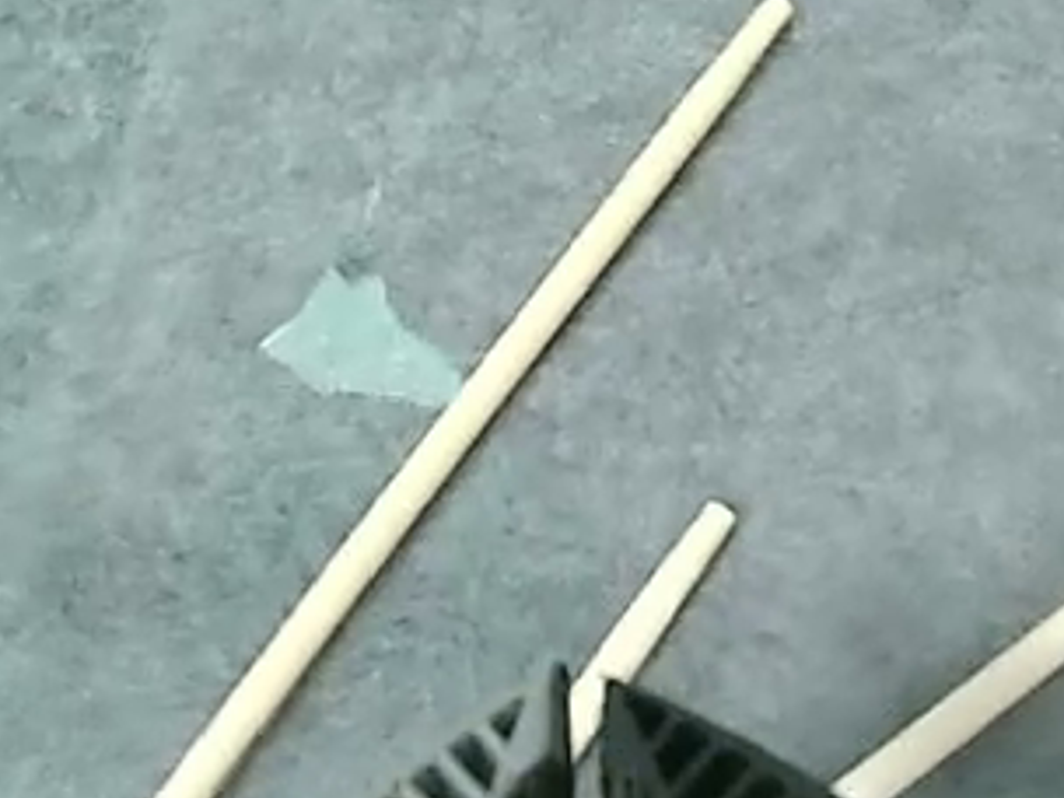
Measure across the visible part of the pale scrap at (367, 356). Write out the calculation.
Real size ≈ 1.5 cm
Edge pixels: (332, 395), (404, 318)
Size in the image = √((404 - 332)² + (395 - 318)²) = 105 px
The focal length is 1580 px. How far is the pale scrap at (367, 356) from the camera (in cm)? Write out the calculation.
Depth = focal length × real size / size in the image = 1580 × 1.5 / 105 = 22.6 cm
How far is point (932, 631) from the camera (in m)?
0.195
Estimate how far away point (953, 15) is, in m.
0.228
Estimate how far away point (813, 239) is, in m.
0.217
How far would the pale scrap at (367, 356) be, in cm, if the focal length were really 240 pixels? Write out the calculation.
Depth = focal length × real size / size in the image = 240 × 1.5 / 105 = 3.4 cm
